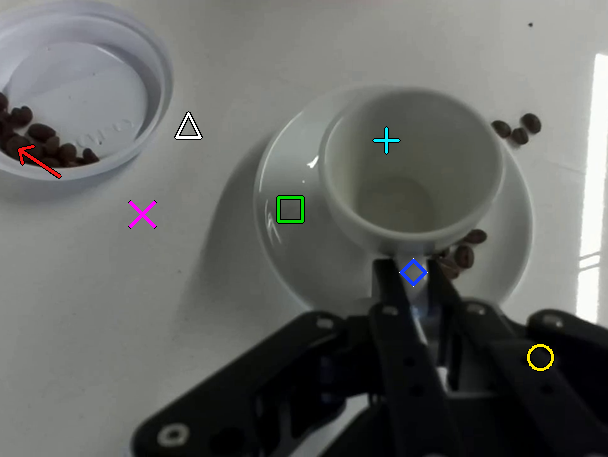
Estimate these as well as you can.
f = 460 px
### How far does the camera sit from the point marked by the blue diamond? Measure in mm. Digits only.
151

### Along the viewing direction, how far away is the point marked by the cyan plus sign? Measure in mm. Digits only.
181

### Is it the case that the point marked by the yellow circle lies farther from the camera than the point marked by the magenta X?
No

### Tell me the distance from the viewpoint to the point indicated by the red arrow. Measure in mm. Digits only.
206

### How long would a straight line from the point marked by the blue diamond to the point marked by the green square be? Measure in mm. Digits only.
70

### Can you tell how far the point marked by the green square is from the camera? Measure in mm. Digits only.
202

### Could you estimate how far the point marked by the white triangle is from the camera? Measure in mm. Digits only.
226

